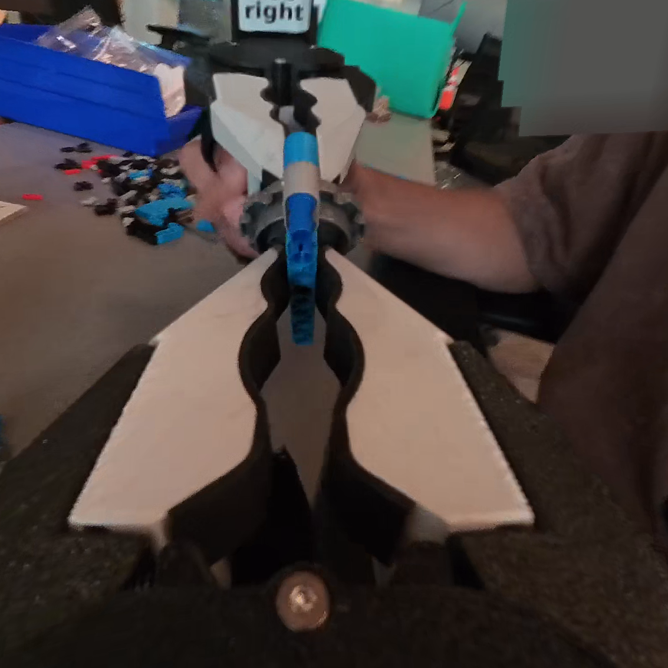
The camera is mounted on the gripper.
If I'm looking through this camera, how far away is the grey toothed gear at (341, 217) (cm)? Approximately 13.6 cm.
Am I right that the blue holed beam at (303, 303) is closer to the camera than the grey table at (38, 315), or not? Yes.
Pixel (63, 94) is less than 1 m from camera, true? Yes.
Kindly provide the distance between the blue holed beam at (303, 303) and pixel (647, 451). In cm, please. Just about 26.9 cm.
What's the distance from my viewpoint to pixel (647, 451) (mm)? Approximately 300 mm.
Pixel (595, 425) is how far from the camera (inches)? It's 13.0 in away.
